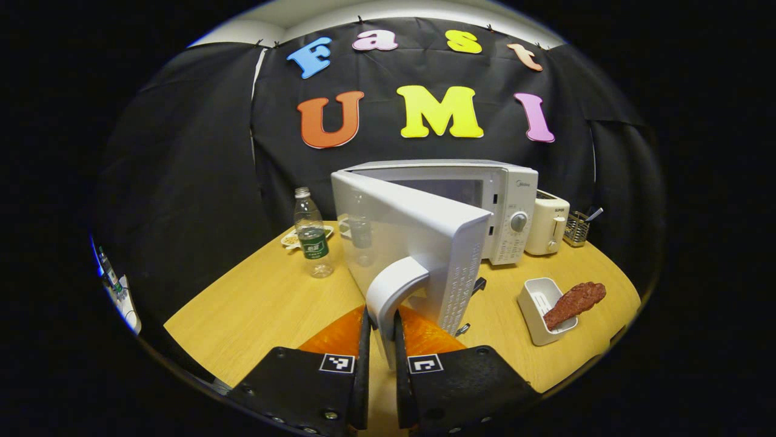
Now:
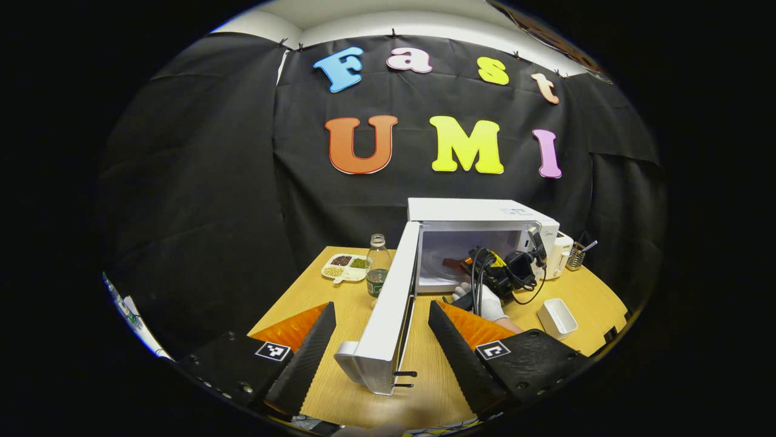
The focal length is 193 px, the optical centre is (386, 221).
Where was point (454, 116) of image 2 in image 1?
[424, 84]
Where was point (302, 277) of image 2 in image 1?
[264, 247]
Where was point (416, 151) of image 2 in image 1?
[385, 121]
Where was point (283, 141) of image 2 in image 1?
[261, 126]
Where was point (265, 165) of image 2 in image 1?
[244, 149]
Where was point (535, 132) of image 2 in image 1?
[517, 96]
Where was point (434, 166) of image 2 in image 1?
[403, 133]
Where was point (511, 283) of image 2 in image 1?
moved
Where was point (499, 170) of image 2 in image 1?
[478, 133]
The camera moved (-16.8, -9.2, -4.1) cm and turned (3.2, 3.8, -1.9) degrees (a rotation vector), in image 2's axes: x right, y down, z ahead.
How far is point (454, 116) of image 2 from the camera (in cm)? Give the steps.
Same point in image 1: (424, 84)
Lens distortion: too large to triangulate
Depth by eye ~ 71.1 cm
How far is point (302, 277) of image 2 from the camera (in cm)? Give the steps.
Same point in image 1: (264, 247)
Lens distortion: too large to triangulate
Depth by eye ~ 55.2 cm
